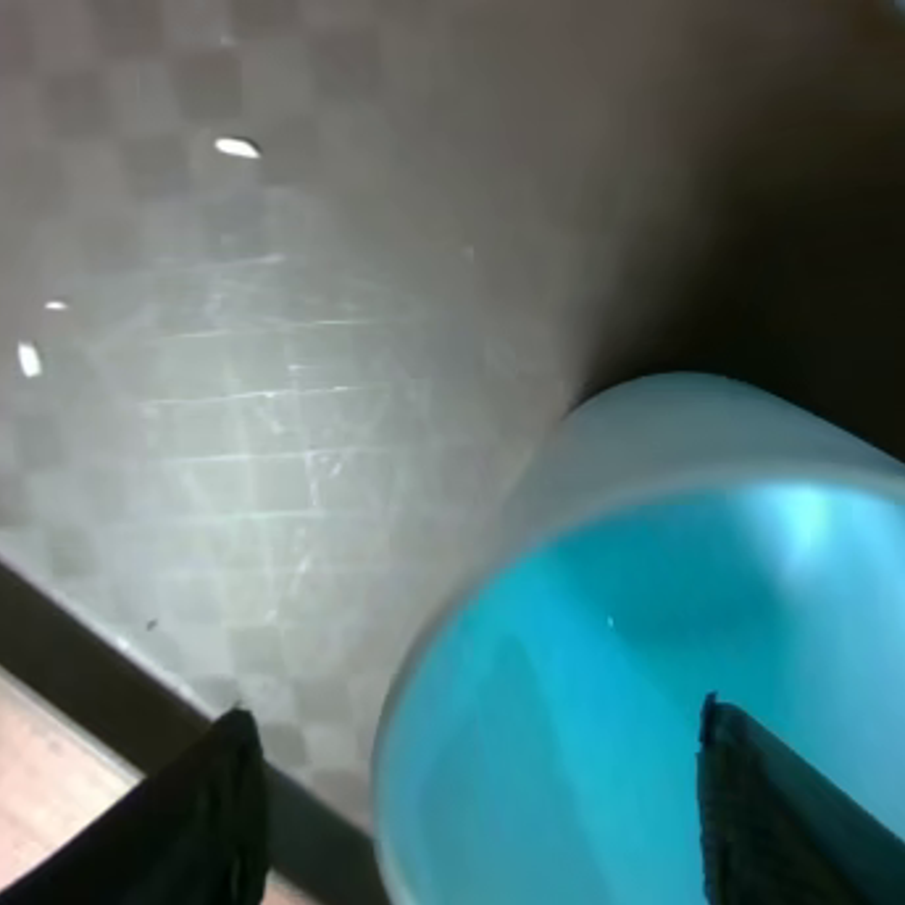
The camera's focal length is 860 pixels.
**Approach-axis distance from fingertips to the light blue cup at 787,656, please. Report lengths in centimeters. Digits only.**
5.6

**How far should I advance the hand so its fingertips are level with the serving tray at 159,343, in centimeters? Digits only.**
8.8

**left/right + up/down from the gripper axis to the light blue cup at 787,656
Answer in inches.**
2.3 to the right, then 1.0 down

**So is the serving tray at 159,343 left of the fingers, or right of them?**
left

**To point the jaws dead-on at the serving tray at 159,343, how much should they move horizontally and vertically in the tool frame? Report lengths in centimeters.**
6.0 to the left, then 2.5 up

